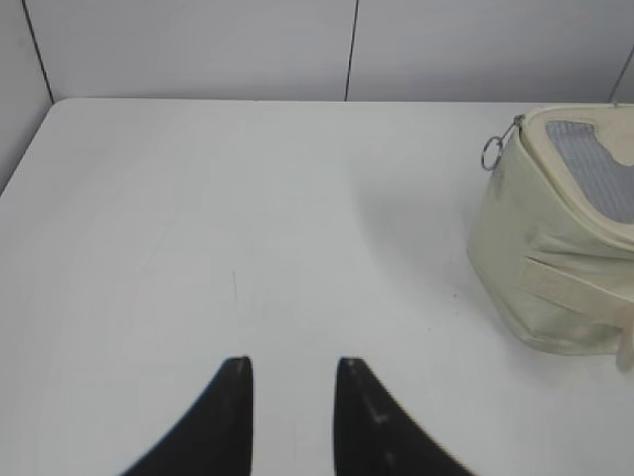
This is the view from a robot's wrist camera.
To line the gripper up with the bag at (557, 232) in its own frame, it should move 18.2cm to the right and 4.7cm down.
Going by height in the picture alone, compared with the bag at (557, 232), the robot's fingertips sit lower.
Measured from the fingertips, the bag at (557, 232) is 31.3cm away.
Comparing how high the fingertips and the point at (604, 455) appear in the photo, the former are higher.
